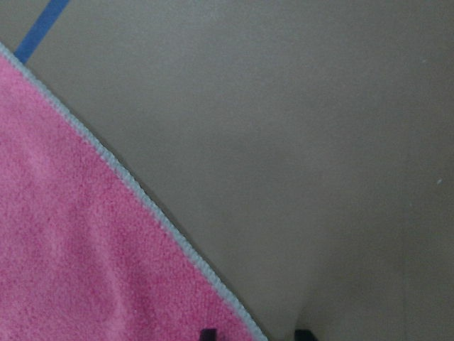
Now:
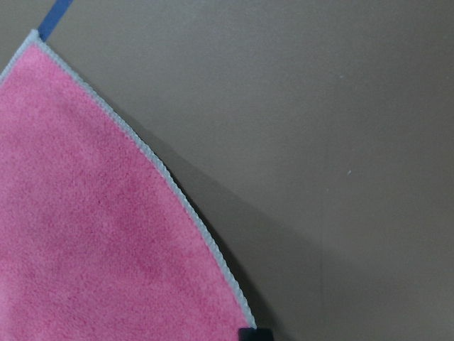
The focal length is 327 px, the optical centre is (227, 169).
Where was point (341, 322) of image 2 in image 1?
out of view
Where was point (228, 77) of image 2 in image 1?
[275, 66]
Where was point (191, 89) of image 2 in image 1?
[228, 83]
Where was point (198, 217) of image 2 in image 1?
moved
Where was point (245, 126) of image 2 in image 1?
[299, 125]
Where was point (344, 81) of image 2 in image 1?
[427, 66]
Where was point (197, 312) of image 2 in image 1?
out of view
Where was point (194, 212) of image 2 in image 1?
moved
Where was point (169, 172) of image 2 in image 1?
moved
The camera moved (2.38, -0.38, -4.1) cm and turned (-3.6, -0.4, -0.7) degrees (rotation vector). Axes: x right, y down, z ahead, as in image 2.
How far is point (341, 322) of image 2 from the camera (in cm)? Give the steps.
Match in image 1: out of view, so can't triangulate
Depth by eye ~ 18.6 cm
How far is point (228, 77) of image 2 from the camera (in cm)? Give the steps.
Match in image 1: (275, 66)
Lens distortion: small
Without the rotation = (275, 66) rotated by (3.6, 0.4, 0.7) degrees = (280, 43)
Parallax in x = 280 - 228 = 52 px
Pixels from centre = 280 - 227 = 53 px
Depth = (focal length * move right - pixels from centre * move ahead) / parallax = (327 * 2.38 - 53 * (-4.1)) / 52 = (778.26 - (-217.3)) / 52 = 995.56 / 52 = 19.1 cm
